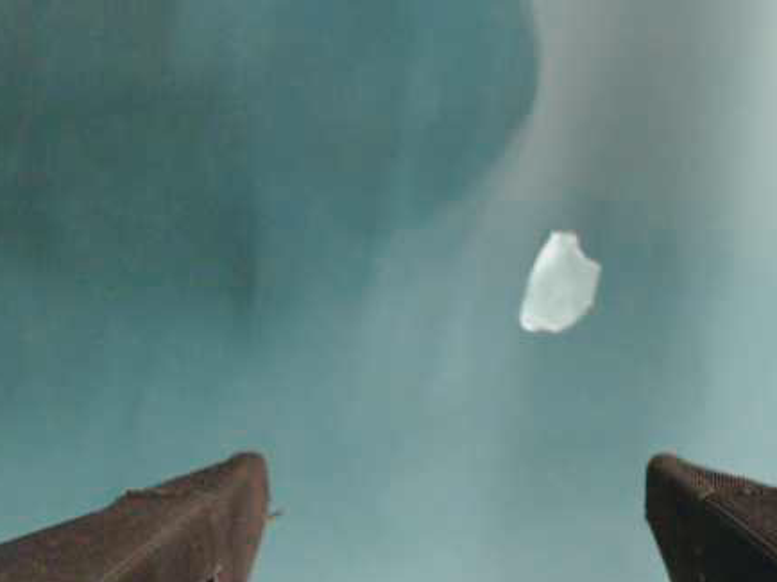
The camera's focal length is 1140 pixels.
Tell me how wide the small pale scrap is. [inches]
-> 0.5 inches
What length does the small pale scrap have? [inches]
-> 0.7 inches
